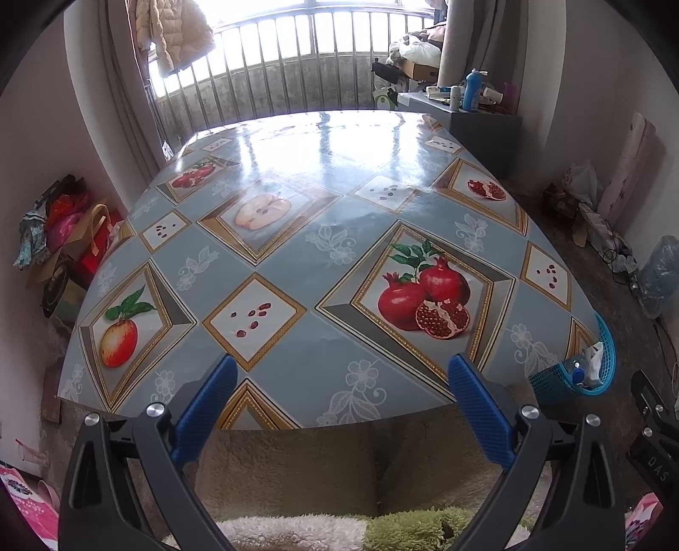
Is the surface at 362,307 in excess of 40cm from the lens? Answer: No.
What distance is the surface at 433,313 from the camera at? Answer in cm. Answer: 19.2cm.
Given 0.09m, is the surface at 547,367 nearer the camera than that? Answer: No.
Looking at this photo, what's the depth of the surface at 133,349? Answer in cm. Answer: 18.0cm.
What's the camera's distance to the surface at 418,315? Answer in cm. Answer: 19.2cm.
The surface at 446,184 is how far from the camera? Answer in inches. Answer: 11.9in.
